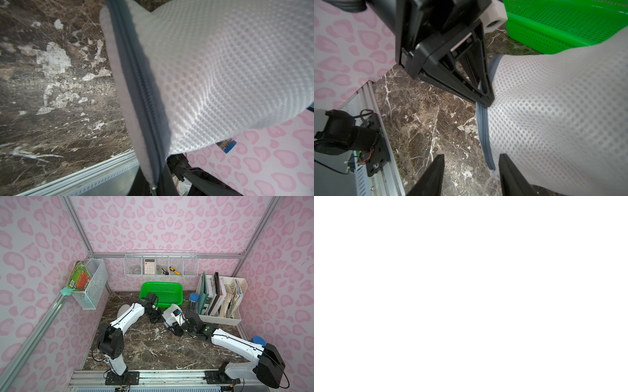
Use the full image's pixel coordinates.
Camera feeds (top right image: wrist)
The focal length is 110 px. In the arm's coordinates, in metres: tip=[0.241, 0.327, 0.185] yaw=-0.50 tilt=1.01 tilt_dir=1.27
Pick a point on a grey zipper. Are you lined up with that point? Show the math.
Grey zipper: pixel (484, 136)
Spot straight below the gripper: (494, 164)
Error right in the image ≈ 0.008 m (as if seen from straight overhead; perspective puts the point's pixel left of the landing spot)
Error up in the image ≈ 0.025 m
Image right, in the arm's axes = (cos(yaw), sin(yaw)) = (cos(-0.50), sin(-0.50)) = (0.878, -0.479)
Image up, in the arm's axes = (-sin(yaw), cos(yaw)) = (0.479, 0.878)
Move = error right · image right + error up · image up = 0.008 · (0.878, -0.479) + 0.025 · (0.479, 0.878) = (0.019, 0.018) m
Target = tip + move = (0.241, 0.327) + (0.019, 0.018) = (0.260, 0.345) m
Distance to move = √(0.019² + 0.018²) = 0.026 m
Lined up (within 0.02 m)? 0.026 ≥ 0.02, so no
